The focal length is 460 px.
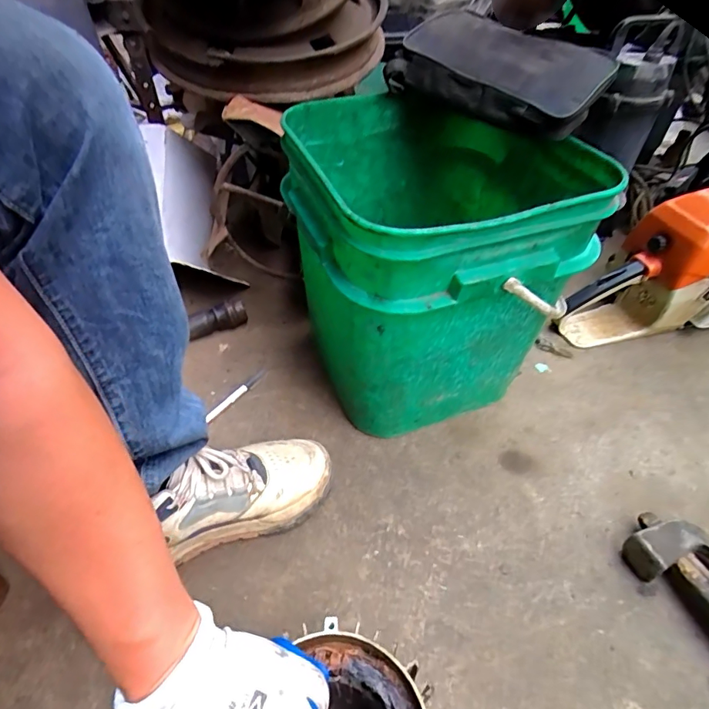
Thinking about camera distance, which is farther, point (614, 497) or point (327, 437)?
point (327, 437)

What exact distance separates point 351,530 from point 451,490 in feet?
0.426

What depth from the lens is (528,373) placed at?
66.4 centimetres

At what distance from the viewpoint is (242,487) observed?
49.1cm

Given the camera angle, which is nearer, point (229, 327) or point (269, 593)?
point (269, 593)

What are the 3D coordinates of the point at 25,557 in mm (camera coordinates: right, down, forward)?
(-178, 110, 248)

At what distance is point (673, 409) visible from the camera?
59.8cm

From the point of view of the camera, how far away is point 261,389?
68.5 centimetres

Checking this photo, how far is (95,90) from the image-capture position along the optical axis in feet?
0.873

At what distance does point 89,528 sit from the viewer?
9.94 inches

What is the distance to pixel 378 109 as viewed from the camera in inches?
21.06

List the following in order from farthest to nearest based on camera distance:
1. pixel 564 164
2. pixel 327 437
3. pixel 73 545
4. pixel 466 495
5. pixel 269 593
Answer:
1. pixel 327 437
2. pixel 466 495
3. pixel 269 593
4. pixel 564 164
5. pixel 73 545

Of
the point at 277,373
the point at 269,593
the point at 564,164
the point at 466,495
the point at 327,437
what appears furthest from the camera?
the point at 277,373

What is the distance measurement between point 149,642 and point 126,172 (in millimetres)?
297

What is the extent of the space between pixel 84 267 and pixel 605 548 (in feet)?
1.843

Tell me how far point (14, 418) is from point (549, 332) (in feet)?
2.224

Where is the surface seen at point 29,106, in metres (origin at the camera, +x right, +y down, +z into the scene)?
(-0.177, -0.135, 0.249)

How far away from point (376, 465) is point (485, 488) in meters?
0.137

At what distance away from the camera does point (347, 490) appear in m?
0.567

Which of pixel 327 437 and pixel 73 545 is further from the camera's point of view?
pixel 327 437

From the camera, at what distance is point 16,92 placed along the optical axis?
0.792ft

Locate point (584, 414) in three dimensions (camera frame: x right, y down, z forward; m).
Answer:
(0.308, 0.080, 0.612)

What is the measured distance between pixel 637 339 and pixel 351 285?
1.636 ft
